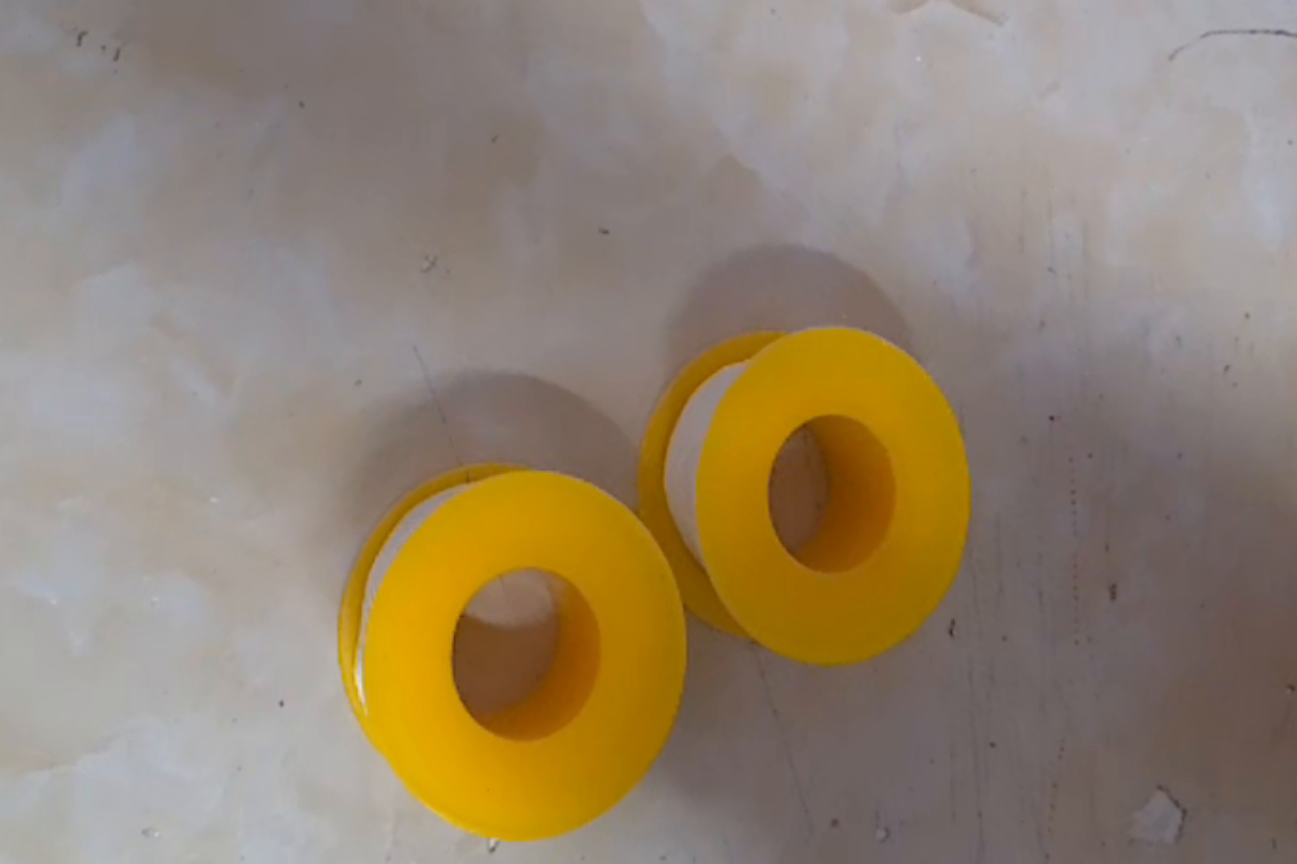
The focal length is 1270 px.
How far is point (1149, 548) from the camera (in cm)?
27.3
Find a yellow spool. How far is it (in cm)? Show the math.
Location: (524, 768)
Edge pixels: (404, 500), (629, 789)
Size in the image = √((629 − 404)² + (789 − 500)²) = 366 px
Real size ≈ 6.0 cm
Distance from the camera = focal length × real size / size in the image = 1270 × 6.0 / 366 = 20.8 cm
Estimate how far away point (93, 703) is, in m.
0.217
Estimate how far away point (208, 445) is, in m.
0.225
